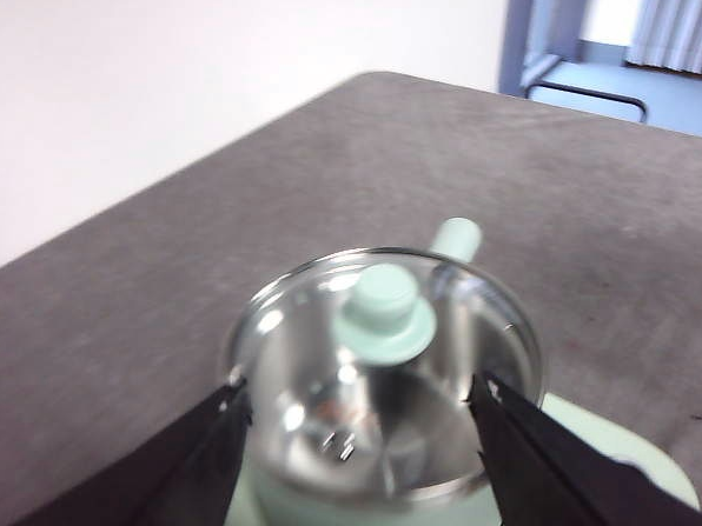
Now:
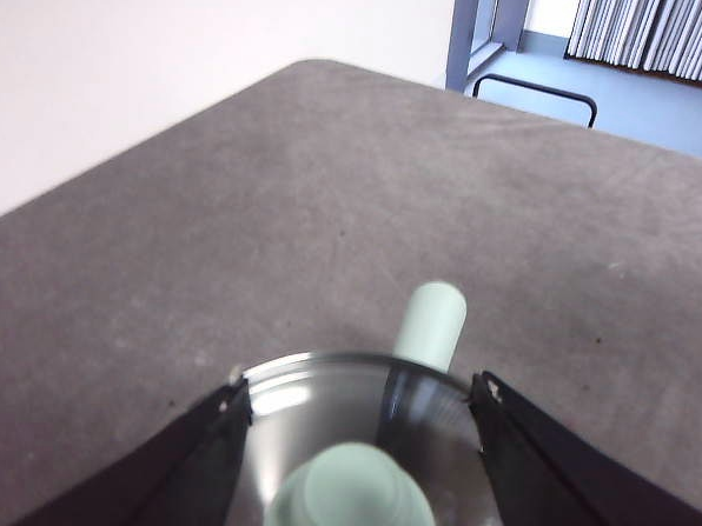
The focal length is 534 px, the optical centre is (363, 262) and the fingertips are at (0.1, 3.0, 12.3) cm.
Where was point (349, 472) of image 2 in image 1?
[387, 275]
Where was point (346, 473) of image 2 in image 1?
[385, 275]
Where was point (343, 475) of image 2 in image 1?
[384, 276]
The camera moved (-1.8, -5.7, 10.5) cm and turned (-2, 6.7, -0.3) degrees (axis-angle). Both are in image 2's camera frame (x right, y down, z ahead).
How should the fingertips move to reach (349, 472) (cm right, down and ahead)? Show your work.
In image 1: (387, 275)
Lens distortion: small
Corrected for the turn = (387, 275) rotated by (2, -6.7, 0.3) degrees = (324, 256)
Shift in y = 256 - 472 = -216 px
Pixels from centre = 256 - 262 = -6 px
Depth = (focal length * move down - pixels from centre * move ahead) / shift = (534 * (-5.7) - (-6) * 10.5) / (-216) = (-3043.8 - (-63)) / (-216) = -2980.8 / (-216) = 13.8 cm
Right of the camera = (x - centre x) * depth / focal length = (349 - 363) * 13.8 / 534 = -0.4 cm
Down from the camera = (y - centre y) * depth / focal length = (472 - 262) * 13.8 / 534 = 5.4 cm
From the fingertips = (right, down, depth) - fingertips = (-0.4, 5.4, 13.8) - (0.1, 3.0, 12.3) = (-0.5, 2.4, 1.5) cm
Is that point where the fingertips would close? no
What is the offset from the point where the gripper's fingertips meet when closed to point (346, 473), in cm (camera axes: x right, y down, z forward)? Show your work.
In image 1: (385, 275)
Lens distortion: small
Corrected for the turn = (385, 275) rotated by (2, -6.7, 0.3) degrees = (322, 256)
Shift in y = 256 - 473 = -217 px
Pixels from centre = 256 - 262 = -6 px
Depth = (focal length * move down - pixels from centre * move ahead) / shift = (534 * (-5.7) - (-6) * 10.5) / (-217) = (-3043.8 - (-63)) / (-217) = -2980.8 / (-217) = 13.7 cm
Right of the camera = (x - centre x) * depth / focal length = (346 - 363) * 13.7 / 534 = -0.4 cm
Down from the camera = (y - centre y) * depth / focal length = (473 - 262) * 13.7 / 534 = 5.4 cm
From the fingertips = (right, down, depth) - fingertips = (-0.4, 5.4, 13.7) - (0.1, 3.0, 12.3) = (-0.5, 2.4, 1.4) cm
Is that point where the fingertips would close? no
